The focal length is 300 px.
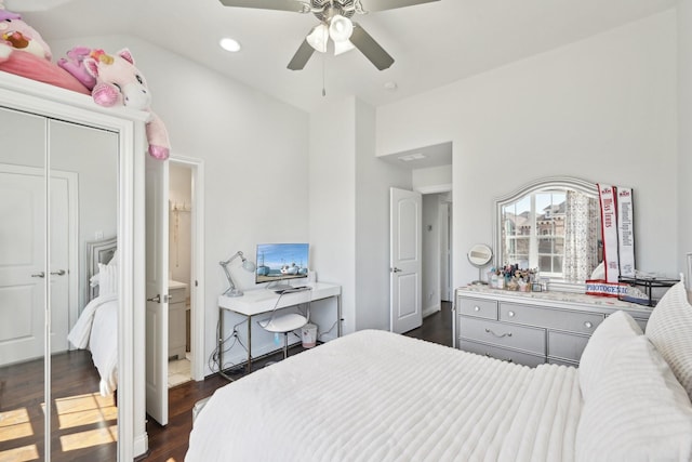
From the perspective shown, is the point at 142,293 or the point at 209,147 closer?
the point at 142,293

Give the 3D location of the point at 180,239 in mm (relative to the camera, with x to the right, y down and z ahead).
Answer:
(-2276, 119, 4051)

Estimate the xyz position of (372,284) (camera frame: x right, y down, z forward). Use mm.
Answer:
(330, 661, 3684)

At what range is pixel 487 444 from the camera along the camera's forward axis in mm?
889

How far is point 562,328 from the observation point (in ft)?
7.07

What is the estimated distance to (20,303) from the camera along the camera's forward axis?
1410 mm

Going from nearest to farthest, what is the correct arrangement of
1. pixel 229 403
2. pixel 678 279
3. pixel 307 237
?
pixel 229 403 → pixel 678 279 → pixel 307 237

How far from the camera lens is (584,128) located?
2.49 meters

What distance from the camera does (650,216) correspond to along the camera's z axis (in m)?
2.24

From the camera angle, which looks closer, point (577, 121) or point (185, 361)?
point (577, 121)

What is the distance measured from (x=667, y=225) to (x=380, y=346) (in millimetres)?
2341

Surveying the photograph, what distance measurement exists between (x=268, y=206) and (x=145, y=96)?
1.77 m

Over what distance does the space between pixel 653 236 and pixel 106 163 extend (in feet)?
12.3

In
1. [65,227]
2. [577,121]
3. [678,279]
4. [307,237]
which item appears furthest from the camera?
[307,237]

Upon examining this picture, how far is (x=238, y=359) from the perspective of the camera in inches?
121

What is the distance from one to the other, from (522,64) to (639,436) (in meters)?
3.14

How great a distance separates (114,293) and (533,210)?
3264 mm

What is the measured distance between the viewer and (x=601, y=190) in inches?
93.4

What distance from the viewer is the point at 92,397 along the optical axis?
5.30ft

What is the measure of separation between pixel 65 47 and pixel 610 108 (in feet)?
13.5

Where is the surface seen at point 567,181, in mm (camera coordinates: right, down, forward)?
(1896, -427, 2533)

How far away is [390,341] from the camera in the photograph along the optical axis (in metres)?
1.80

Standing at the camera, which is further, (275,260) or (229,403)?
(275,260)
